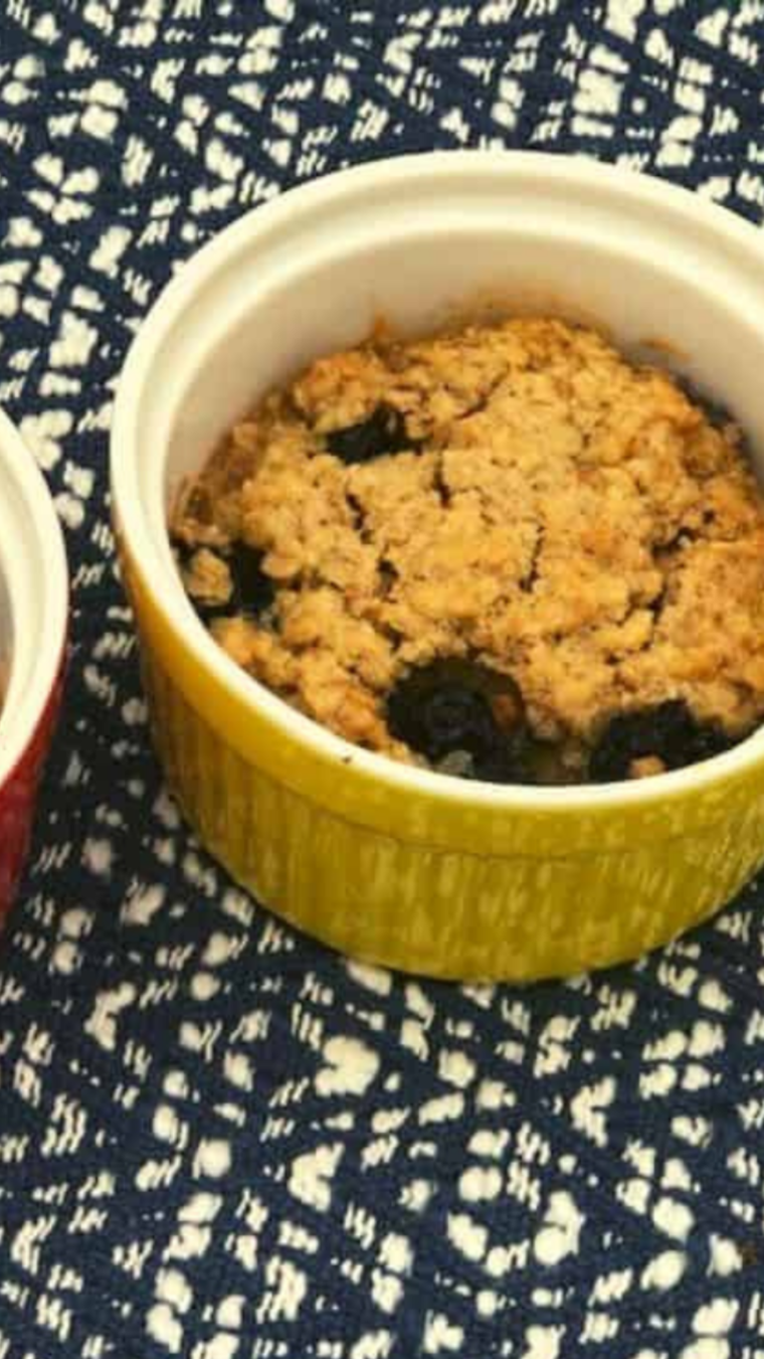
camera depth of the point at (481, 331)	0.475 m
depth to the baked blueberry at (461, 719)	0.439 m
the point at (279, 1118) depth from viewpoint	0.453 m
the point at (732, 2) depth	0.544 m
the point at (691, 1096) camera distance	0.458 m
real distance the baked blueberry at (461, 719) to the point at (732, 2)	0.152 m
